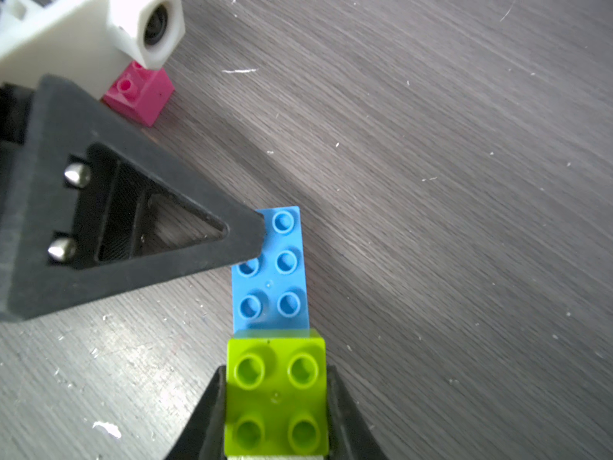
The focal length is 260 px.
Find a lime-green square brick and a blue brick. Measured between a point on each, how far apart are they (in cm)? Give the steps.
Lime-green square brick: at (276, 361), depth: about 8.1 cm
Blue brick: at (268, 280), depth: about 10.4 cm
Gap across the image: about 2.0 cm
Depth gap = 10.4 - 8.1 = 2.3 cm
Distance = sqrt(gap across the image^2 + depth gap^2) = sqrt(2.0^2 + 2.3^2) = 3.0 cm
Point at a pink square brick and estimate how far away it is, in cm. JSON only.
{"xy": [138, 94], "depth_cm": 15.2}
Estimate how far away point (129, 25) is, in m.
0.099
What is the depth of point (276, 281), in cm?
10.5
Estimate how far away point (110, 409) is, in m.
0.136
